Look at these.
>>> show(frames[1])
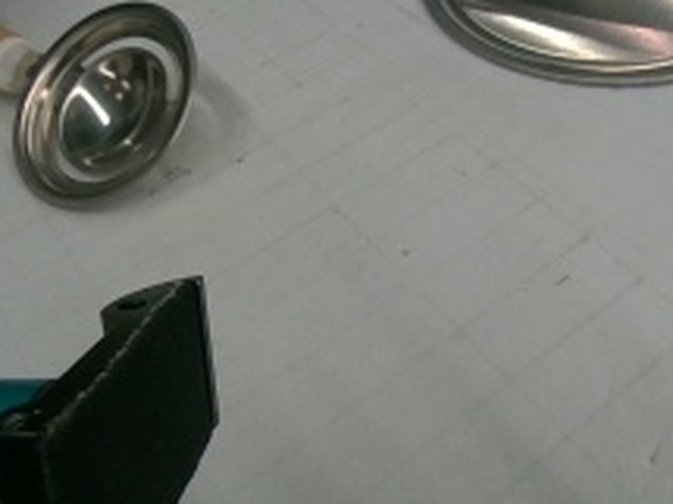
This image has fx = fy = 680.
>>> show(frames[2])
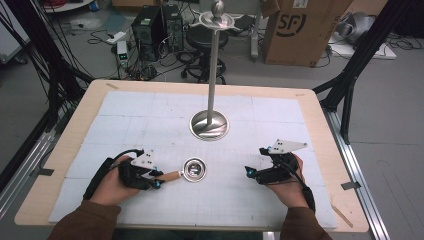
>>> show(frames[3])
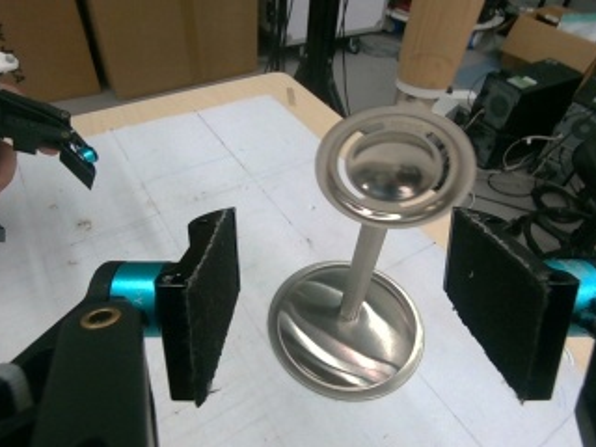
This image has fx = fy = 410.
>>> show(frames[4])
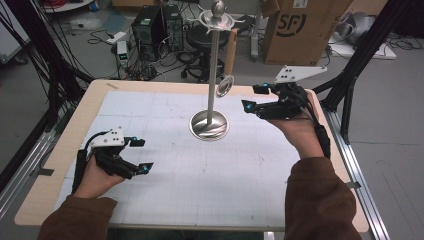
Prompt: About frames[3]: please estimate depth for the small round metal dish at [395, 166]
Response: 9.0 inches

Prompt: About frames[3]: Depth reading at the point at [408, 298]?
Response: 16.0 inches

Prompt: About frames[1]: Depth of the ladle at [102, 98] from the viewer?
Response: 9.3 inches

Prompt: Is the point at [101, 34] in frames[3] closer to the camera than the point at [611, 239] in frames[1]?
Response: No

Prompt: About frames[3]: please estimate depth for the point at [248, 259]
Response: 17.2 inches

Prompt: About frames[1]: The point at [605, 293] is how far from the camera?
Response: 6.8 inches

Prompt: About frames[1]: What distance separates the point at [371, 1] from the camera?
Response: 11.0 inches

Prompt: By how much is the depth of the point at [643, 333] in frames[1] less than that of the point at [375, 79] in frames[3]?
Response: 85.0 inches

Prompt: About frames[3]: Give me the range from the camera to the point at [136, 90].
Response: 72.3 inches

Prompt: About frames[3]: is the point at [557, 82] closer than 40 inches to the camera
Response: No

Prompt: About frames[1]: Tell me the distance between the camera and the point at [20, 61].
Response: 10.4 inches

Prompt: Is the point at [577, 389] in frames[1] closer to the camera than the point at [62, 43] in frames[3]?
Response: Yes

